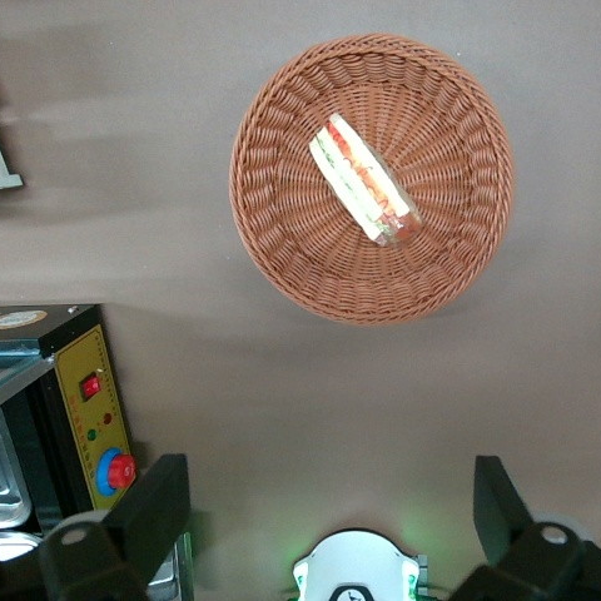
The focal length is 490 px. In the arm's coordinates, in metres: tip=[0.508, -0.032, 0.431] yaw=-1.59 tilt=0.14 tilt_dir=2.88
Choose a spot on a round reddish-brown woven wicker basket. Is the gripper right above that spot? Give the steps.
Round reddish-brown woven wicker basket: pixel (282, 220)
Spot straight below the gripper: (370, 245)
Gap right in the picture ≈ -0.101 m
Gap up in the picture ≈ 0.029 m
Picture right, in the arm's axes = (cos(yaw), sin(yaw)) = (cos(-1.59), sin(-1.59)) = (-0.019, -1.000)
Picture up, in the arm's axes = (-sin(yaw), cos(yaw)) = (1.000, -0.019)
Move = gap right · picture right + gap up · picture up = -0.101 · (-0.019, -1.000) + 0.029 · (1.000, -0.019) = (0.031, 0.100) m
Goal = tip + move = (0.508, -0.032) + (0.031, 0.100) = (0.539, 0.068) m
Length of the move = √(0.031² + 0.100²) = 0.105 m
Lined up (within 0.02 m)? 0.105 ≥ 0.02, so no
